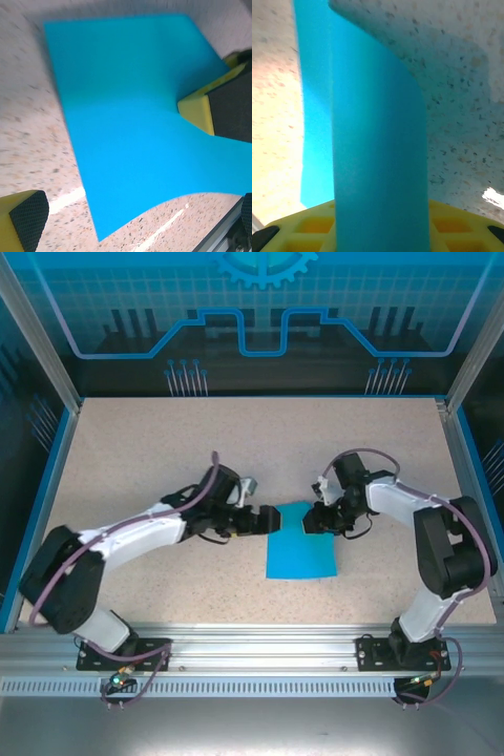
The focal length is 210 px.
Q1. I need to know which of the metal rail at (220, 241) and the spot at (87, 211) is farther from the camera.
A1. The metal rail at (220, 241)

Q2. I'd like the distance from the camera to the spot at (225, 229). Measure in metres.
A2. 0.323 m

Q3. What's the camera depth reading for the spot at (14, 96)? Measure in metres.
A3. 0.149 m

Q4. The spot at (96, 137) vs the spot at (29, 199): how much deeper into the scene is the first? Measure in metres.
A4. 0.100 m

